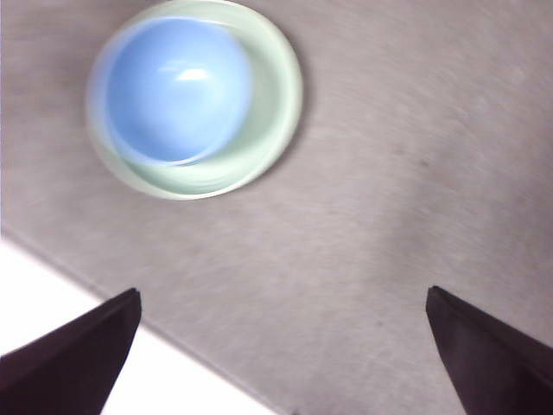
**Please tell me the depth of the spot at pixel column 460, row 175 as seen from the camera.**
35.0 cm

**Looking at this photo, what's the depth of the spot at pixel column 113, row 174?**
39.2 cm

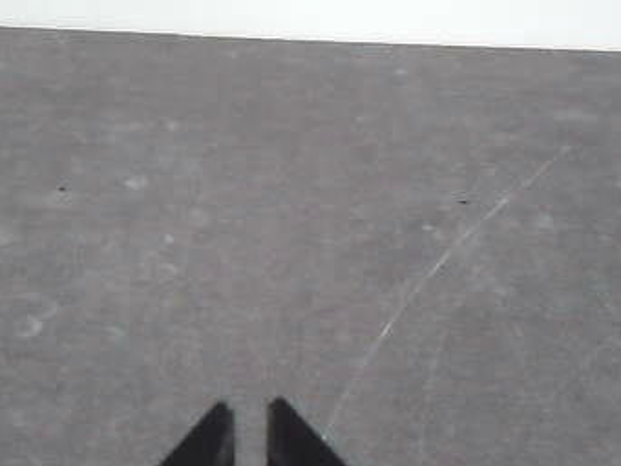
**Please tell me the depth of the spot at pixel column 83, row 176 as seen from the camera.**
46.2 cm

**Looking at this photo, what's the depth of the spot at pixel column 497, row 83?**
64.9 cm

